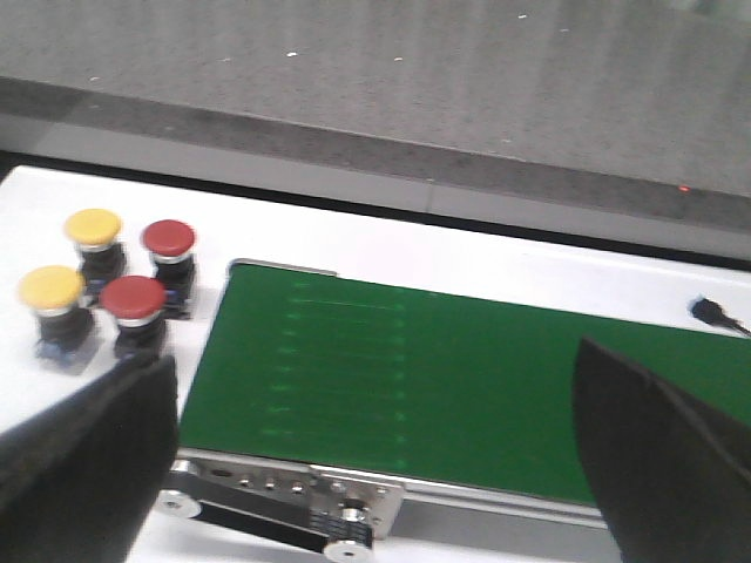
If this photo were rotated 360 degrees, which side would the yellow button at pixel (x=51, y=286) be on, left or right?
left
A person stands in front of the camera, facing it. Which of their hands, right or left, is nearer to the yellow button at pixel (x=51, y=286)?
right
